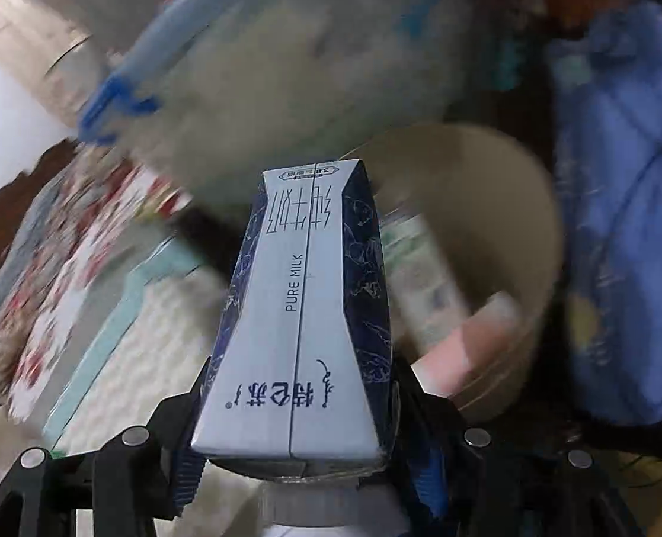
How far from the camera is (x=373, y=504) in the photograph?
13.1 centimetres

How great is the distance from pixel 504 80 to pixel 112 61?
1.982 ft

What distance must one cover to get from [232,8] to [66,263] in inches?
57.28

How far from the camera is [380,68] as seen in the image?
0.250 meters

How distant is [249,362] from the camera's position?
83 mm

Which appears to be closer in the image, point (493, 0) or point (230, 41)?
point (230, 41)

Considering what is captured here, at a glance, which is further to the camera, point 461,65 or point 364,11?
point 461,65

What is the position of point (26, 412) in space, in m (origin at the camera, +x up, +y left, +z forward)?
(-0.397, 0.837, 0.689)

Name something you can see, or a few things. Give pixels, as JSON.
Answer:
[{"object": "beige round bin", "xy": [531, 231]}]

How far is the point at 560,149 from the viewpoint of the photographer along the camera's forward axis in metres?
0.352

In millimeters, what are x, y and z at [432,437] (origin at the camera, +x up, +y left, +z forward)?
(-38, -24, 74)

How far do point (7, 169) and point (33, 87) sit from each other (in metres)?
0.560

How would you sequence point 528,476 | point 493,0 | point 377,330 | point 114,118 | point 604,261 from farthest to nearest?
point 493,0 → point 114,118 → point 604,261 → point 377,330 → point 528,476

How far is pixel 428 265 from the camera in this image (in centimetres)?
25.8

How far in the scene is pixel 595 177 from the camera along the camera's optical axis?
0.293 metres

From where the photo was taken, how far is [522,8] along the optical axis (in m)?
0.560

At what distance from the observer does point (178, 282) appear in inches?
13.04

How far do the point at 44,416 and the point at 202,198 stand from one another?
0.428m
